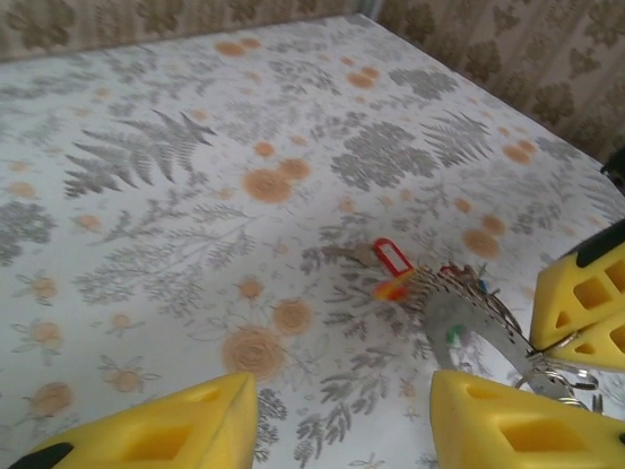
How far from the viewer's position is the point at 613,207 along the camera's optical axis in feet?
1.82

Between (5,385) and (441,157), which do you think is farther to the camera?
(441,157)

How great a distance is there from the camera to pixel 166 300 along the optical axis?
313mm

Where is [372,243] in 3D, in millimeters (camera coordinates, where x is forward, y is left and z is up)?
(400, -55, -8)

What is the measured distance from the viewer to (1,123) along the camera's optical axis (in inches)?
15.40

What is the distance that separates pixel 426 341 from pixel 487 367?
0.05 m

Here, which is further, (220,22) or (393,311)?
(220,22)

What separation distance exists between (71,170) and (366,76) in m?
0.42

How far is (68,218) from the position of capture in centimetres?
34.0

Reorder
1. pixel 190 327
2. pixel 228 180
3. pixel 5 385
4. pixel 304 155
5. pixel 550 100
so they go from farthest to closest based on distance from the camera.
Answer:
pixel 550 100 > pixel 304 155 > pixel 228 180 > pixel 190 327 > pixel 5 385

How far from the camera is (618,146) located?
2.153 ft

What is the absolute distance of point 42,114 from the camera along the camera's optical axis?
16.20 inches

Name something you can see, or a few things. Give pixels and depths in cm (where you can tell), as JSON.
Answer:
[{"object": "keyring", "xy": [474, 326]}, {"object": "red tag", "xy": [392, 258], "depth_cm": 39.1}]

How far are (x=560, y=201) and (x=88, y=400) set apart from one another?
0.53m

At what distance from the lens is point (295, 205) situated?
41.0cm

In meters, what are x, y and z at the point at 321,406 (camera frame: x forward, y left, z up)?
(0.286, -0.006, -0.111)

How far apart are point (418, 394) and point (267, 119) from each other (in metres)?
0.33

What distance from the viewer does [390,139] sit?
0.53 meters
